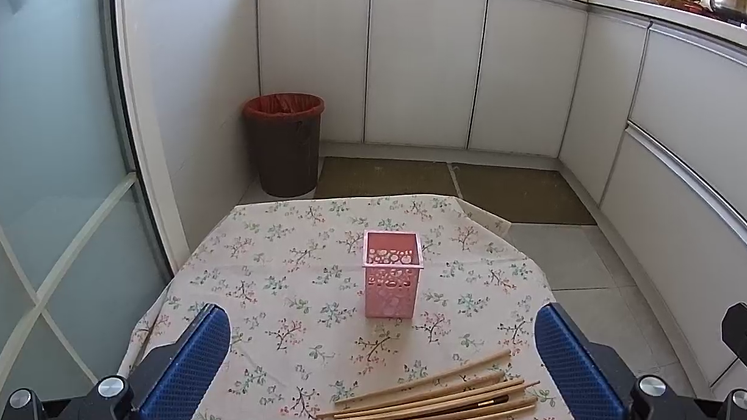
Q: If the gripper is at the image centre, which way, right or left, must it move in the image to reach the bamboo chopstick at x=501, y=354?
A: Right
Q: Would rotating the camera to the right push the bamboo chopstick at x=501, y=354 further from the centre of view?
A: No
